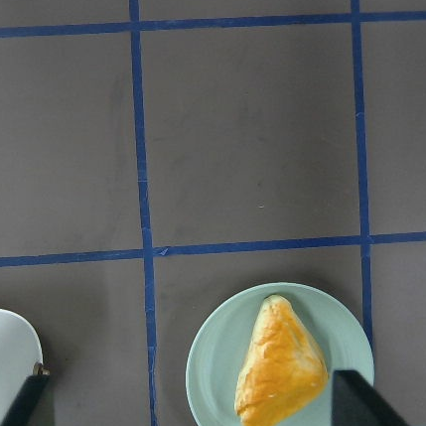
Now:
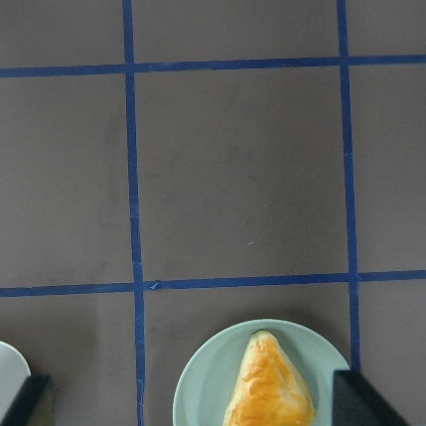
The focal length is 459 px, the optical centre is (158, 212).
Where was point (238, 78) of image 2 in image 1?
[248, 36]
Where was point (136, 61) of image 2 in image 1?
[142, 18]
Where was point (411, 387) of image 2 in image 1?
[423, 349]
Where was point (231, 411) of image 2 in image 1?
[245, 375]
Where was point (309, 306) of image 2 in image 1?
[321, 269]
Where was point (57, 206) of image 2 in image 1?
[62, 171]
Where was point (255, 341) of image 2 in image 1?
[268, 305]
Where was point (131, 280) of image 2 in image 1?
[140, 246]
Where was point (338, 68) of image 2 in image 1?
[349, 24]
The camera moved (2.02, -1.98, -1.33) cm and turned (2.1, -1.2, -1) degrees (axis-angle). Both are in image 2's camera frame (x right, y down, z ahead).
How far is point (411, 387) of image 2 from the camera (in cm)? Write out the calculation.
In image 1: (423, 349)
Lens distortion: small
Without the rotation = (423, 349) rotated by (-2.1, 1.2, 1) degrees = (437, 374)
Parallax in x = 437 - 411 = 26 px
Pixels from centre = 437 - 158 = 279 px
Depth = (focal length * move right - pixels from centre * move ahead) / parallax = (459 * 2.02 - 279 * (-1.33)) / 26 = (927.18 - (-371.07)) / 26 = 1298.25 / 26 = 49.9 cm
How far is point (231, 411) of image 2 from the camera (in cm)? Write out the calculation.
In image 1: (245, 375)
Lens distortion: small
Without the rotation = (245, 375) rotated by (-2.1, 1.2, 1) degrees = (253, 397)
Parallax in x = 253 - 231 = 22 px
Pixels from centre = 253 - 158 = 95 px
Depth = (focal length * move right - pixels from centre * move ahead) / parallax = (459 * 2.02 - 95 * (-1.33)) / 22 = (927.18 - (-126.35)) / 22 = 1053.53 / 22 = 47.9 cm
